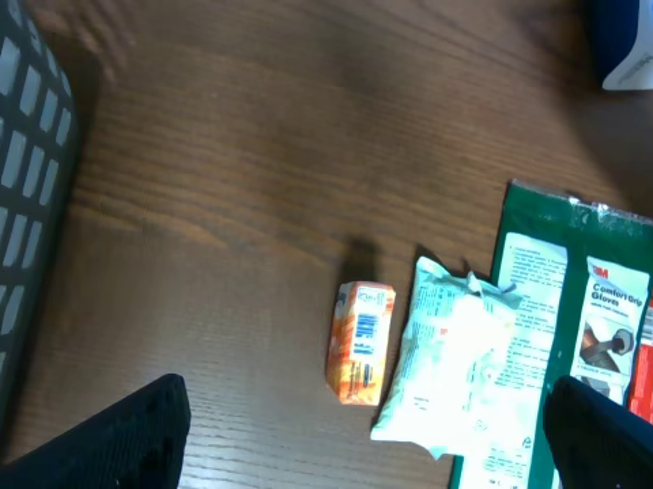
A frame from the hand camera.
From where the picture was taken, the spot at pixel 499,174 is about 353mm away.
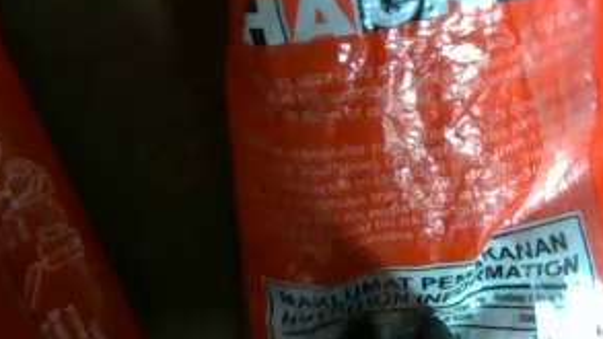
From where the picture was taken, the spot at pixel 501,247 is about 86mm away.
